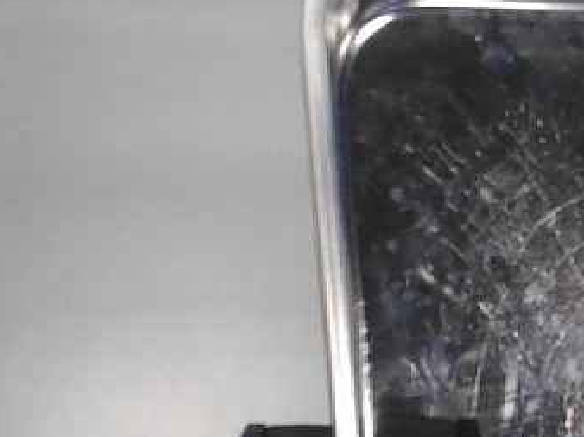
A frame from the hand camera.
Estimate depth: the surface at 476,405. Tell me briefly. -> The surface at 476,405 sits about 14.7 cm away.
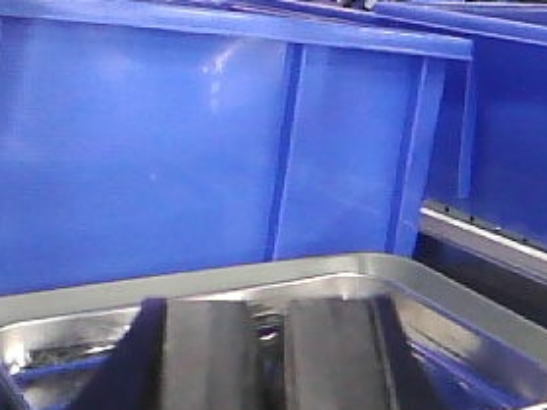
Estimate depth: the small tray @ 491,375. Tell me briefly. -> The small tray @ 491,375 sits about 57.8 cm away.
